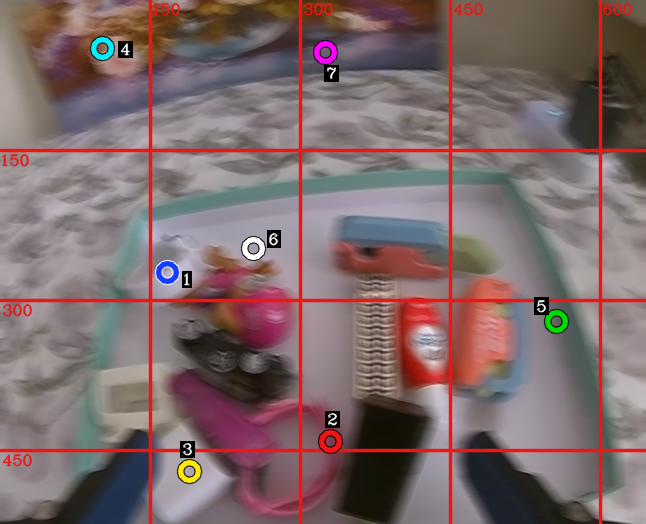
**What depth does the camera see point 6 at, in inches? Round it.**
11 inches.

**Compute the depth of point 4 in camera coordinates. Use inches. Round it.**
16 inches.

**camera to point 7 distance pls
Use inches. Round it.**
17 inches.

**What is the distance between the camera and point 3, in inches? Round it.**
6 inches.

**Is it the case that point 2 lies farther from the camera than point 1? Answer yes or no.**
No.

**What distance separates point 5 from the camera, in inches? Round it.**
8 inches.

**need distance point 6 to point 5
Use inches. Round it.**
9 inches.

